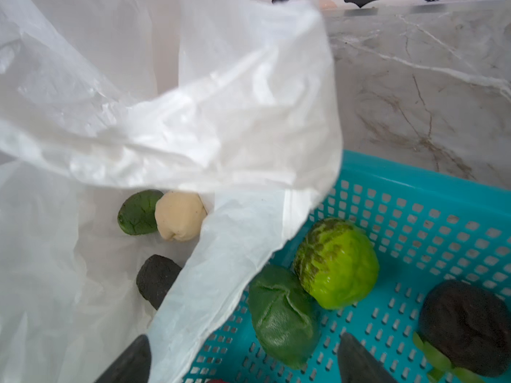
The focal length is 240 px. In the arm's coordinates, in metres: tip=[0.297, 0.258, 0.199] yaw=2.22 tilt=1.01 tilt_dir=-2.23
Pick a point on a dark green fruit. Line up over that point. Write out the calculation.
Dark green fruit: pixel (281, 319)
Going straight down, the gripper lands at: (301, 346)
Offset right in the picture ≈ -0.012 m
Offset up in the picture ≈ 0.018 m
Picture right, in the arm's axes = (cos(yaw), sin(yaw)) = (cos(2.22), sin(2.22)) = (-0.605, 0.797)
Picture up, in the arm's axes = (-sin(yaw), cos(yaw)) = (-0.797, -0.605)
Move = offset right × picture right + offset up × picture up = -0.012 × (-0.605, 0.797) + 0.018 × (-0.797, -0.605) = (-0.007, -0.020) m
Target = tip + move = (0.297, 0.258) + (-0.007, -0.020) = (0.290, 0.238) m
Length of the move = √((-0.007)² + (-0.020)²) = 0.021 m
Lined up already (within 0.02 m)? 0.021 ≥ 0.02, so no
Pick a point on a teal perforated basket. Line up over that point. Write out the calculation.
Teal perforated basket: pixel (466, 203)
Going straight down, the gripper lands at: (301, 346)
Offset right in the picture ≈ 0.121 m
Offset up in the picture ≈ 0.072 m
Picture right, in the arm's axes = (cos(yaw), sin(yaw)) = (cos(2.22), sin(2.22)) = (-0.605, 0.797)
Picture up, in the arm's axes = (-sin(yaw), cos(yaw)) = (-0.797, -0.605)
Move = offset right × picture right + offset up × picture up = 0.121 × (-0.605, 0.797) + 0.072 × (-0.797, -0.605) = (-0.131, 0.053) m
Target = tip + move = (0.297, 0.258) + (-0.131, 0.053) = (0.166, 0.311) m
Length of the move = √((-0.131)² + 0.053²) = 0.141 m
Lined up already (within 0.02 m)? 0.141 ≥ 0.02, so no
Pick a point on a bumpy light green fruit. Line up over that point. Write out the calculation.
Bumpy light green fruit: pixel (335, 263)
Going straight down, the gripper lands at: (301, 346)
Offset right in the picture ≈ 0.038 m
Offset up in the picture ≈ 0.055 m
Picture right, in the arm's axes = (cos(yaw), sin(yaw)) = (cos(2.22), sin(2.22)) = (-0.605, 0.797)
Picture up, in the arm's axes = (-sin(yaw), cos(yaw)) = (-0.797, -0.605)
Move = offset right × picture right + offset up × picture up = 0.038 × (-0.605, 0.797) + 0.055 × (-0.797, -0.605) = (-0.067, -0.003) m
Target = tip + move = (0.297, 0.258) + (-0.067, -0.003) = (0.230, 0.255) m
Length of the move = √((-0.067)² + (-0.003)²) = 0.067 m
Lined up already (within 0.02 m)? 0.067 ≥ 0.02, so no
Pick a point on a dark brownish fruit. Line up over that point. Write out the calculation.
Dark brownish fruit: pixel (466, 328)
Going straight down, the gripper lands at: (301, 346)
Offset right in the picture ≈ 0.115 m
Offset up in the picture ≈ 0.009 m
Picture right, in the arm's axes = (cos(yaw), sin(yaw)) = (cos(2.22), sin(2.22)) = (-0.605, 0.797)
Picture up, in the arm's axes = (-sin(yaw), cos(yaw)) = (-0.797, -0.605)
Move = offset right × picture right + offset up × picture up = 0.115 × (-0.605, 0.797) + 0.009 × (-0.797, -0.605) = (-0.077, 0.086) m
Target = tip + move = (0.297, 0.258) + (-0.077, 0.086) = (0.220, 0.344) m
Length of the move = √((-0.077)² + 0.086²) = 0.115 m
Lined up already (within 0.02 m)? 0.115 ≥ 0.02, so no
